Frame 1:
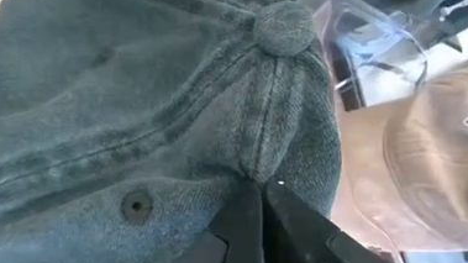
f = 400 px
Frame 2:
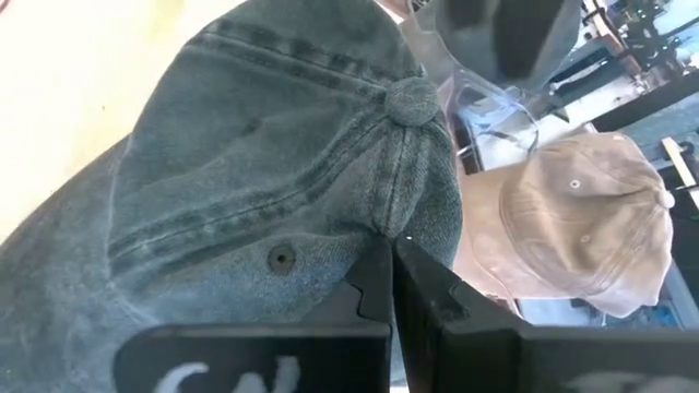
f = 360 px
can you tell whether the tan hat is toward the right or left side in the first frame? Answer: right
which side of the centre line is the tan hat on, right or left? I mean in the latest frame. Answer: right
